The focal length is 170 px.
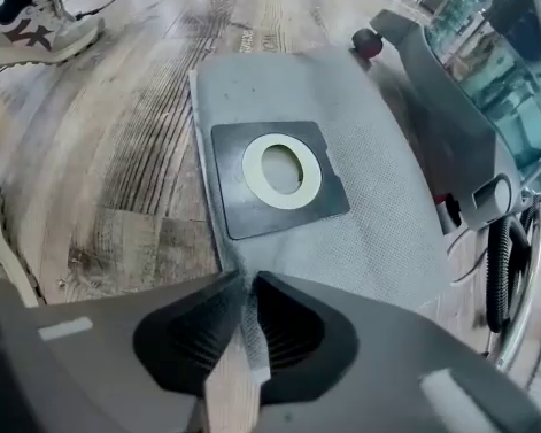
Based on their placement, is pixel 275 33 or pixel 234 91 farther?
pixel 275 33

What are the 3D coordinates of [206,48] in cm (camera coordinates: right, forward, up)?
(-8.3, 15.6, 22.3)

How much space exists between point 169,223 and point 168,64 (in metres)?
0.201

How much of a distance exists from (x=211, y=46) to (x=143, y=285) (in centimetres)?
29.5

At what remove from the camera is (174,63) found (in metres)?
0.145

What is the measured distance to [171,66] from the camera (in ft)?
0.472

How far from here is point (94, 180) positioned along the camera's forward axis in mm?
119

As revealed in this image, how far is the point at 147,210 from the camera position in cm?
12.7

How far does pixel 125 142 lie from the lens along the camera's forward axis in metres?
0.126

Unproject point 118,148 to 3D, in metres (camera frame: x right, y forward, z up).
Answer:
(-0.149, 0.124, 0.062)

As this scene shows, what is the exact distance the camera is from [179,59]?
14.7 cm

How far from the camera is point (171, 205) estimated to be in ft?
0.431

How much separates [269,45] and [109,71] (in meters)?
0.236

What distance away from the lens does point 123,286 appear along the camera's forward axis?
0.119 m

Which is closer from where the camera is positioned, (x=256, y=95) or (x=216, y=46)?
(x=256, y=95)

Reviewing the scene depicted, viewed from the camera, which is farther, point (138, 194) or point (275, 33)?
point (275, 33)

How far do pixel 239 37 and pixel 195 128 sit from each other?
181 millimetres
